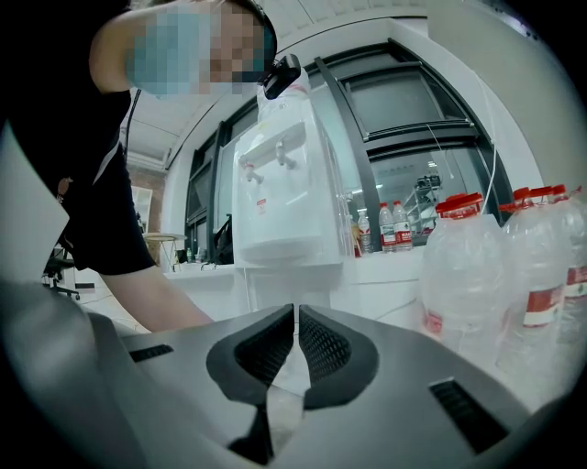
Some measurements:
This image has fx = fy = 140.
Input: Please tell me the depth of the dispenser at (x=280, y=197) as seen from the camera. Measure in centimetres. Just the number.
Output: 34.6
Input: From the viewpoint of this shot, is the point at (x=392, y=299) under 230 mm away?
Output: No
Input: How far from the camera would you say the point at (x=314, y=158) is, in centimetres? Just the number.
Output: 28.7
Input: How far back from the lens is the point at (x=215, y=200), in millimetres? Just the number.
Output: 1617
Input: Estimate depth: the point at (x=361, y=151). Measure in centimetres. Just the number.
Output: 76.7
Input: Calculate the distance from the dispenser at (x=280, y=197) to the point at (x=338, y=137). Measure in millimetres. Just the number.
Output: 963
